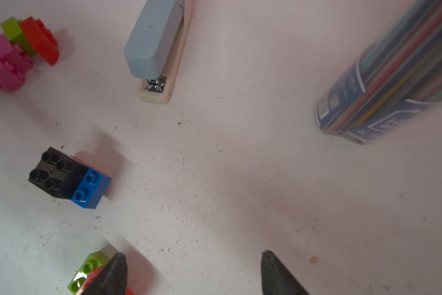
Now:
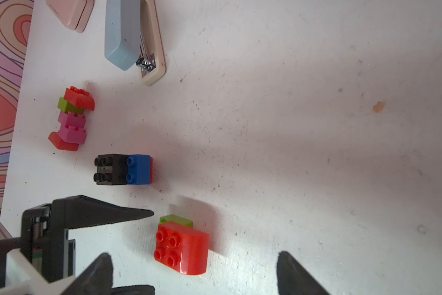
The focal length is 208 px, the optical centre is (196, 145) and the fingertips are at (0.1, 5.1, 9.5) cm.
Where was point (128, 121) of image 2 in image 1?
[96, 115]
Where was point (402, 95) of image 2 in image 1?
[328, 260]
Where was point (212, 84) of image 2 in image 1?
[207, 151]
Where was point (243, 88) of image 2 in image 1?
[232, 177]
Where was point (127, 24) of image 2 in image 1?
[164, 41]
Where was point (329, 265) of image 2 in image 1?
out of view
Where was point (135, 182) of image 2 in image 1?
[82, 203]
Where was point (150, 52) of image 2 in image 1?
[164, 74]
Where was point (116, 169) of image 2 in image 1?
[68, 178]
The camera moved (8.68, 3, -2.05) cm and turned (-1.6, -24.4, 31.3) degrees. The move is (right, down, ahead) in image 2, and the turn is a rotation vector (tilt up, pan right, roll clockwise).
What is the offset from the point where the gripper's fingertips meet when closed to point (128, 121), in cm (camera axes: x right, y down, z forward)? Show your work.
Same point in image 1: (96, 115)
Lens distortion: small
With the camera's turn undone = (96, 115) rotated by (1.6, 24.4, -31.3) degrees = (185, 141)
Parallax in x = 185 - 128 = 57 px
Pixels from centre = 185 - 196 = -11 px
Depth = (focal length * move right - pixels from centre * move ahead) / parallax = (208 * 8.68 - (-11) * (-2.05)) / 57 = (1805.44 - 22.55) / 57 = 1782.89 / 57 = 31.3 cm
Right of the camera ~ -10.2 cm
Down from the camera ~ -3.3 cm
Offset = (right, down, depth) - fingertips = (-10.2, -3.3, 31.3) - (0.1, 5.1, 9.5) = (-10.3, -8.4, 21.8) cm
If I closed now, would that point be between the fingertips? no
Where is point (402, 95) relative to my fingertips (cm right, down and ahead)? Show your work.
Same point in image 1: (328, 260)
Lens distortion: small
With the camera's turn undone = (328, 260) rotated by (1.6, 24.4, -31.3) degrees = (589, 152)
Parallax in x = 589 - 402 = 187 px
Pixels from centre = 589 - 196 = 393 px
Depth = (focal length * move right - pixels from centre * move ahead) / parallax = (208 * 8.68 - 393 * (-2.05)) / 187 = (1805.44 - (-805.65)) / 187 = 2611.09 / 187 = 14.0 cm
Right of the camera ~ 13.9 cm
Down from the camera ~ -3.1 cm
Offset = (right, down, depth) - fingertips = (13.9, -3.1, 14.0) - (0.1, 5.1, 9.5) = (13.8, -8.2, 4.5) cm
If I closed now, would that point be between the fingertips? no
